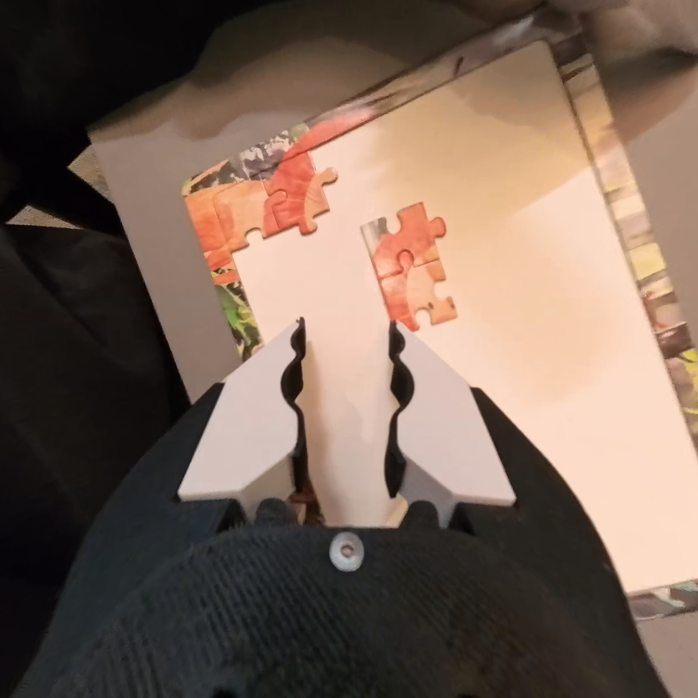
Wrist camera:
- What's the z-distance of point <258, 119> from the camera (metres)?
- 0.166 metres
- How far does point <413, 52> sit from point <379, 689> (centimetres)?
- 22.9 centimetres
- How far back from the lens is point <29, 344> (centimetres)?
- 13.3 centimetres
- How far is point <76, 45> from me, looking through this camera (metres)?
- 0.149 metres
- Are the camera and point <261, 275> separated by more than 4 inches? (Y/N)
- Y
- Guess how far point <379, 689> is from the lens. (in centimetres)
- 3.7 centimetres
